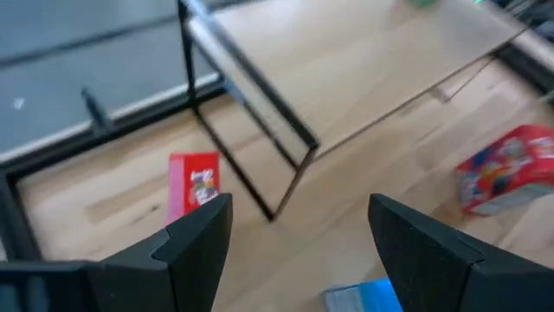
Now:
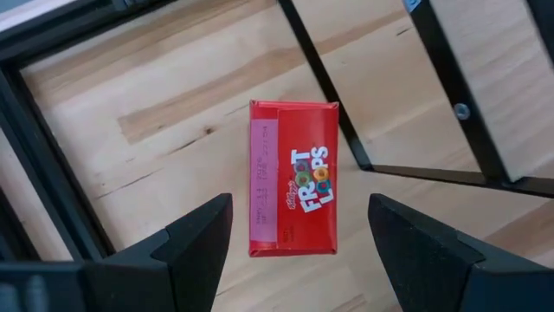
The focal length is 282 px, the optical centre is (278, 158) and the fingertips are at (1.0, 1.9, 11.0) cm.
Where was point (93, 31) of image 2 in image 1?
[76, 152]
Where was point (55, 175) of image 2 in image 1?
[26, 251]
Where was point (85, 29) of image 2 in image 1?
[71, 151]
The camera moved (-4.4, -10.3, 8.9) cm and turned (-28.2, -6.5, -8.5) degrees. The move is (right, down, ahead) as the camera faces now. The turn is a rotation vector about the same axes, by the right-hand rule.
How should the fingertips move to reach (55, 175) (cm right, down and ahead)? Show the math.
In image 1: (26, 251)
Lens distortion: small
Corrected for the turn = (26, 251) rotated by (28.2, 6.5, 8.5) degrees = (80, 74)
Disparity in y = 74 - 175 = -101 px
Pixels from centre = 74 - 158 = -84 px
Depth = (focal length * move down - pixels from centre * move ahead) / disparity = (282 * (-10.3) - (-84) * 8.9) / (-101) = (-2904.6 - (-747.6)) / (-101) = -2157 / (-101) = 21.4 cm
Right of the camera ≈ -17.2 cm
Down from the camera ≈ 1.3 cm
Offset = (right, down, depth) - fingertips = (-17.2, 1.3, 21.4) - (1.0, 1.9, 11.0) = (-18.2, -0.6, 10.4) cm
Would closing now pinch that exact spot? no
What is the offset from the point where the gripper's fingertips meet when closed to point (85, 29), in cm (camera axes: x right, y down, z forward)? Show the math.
In image 1: (71, 151)
Lens distortion: small
Corrected for the turn = (71, 151) rotated by (28.2, 6.5, 8.5) degrees = (101, -29)
Disparity in y = -29 - 29 = -58 px
Pixels from centre = -29 - 158 = -187 px
Depth = (focal length * move down - pixels from centre * move ahead) / disparity = (282 * (-10.3) - (-187) * 8.9) / (-58) = (-2904.6 - (-1664.3)) / (-58) = -1240.3 / (-58) = 21.4 cm
Right of the camera ≈ -14.9 cm
Down from the camera ≈ -9.9 cm
Offset = (right, down, depth) - fingertips = (-14.9, -9.9, 21.4) - (1.0, 1.9, 11.0) = (-15.9, -11.8, 10.4) cm
Would closing now pinch that exact spot? no
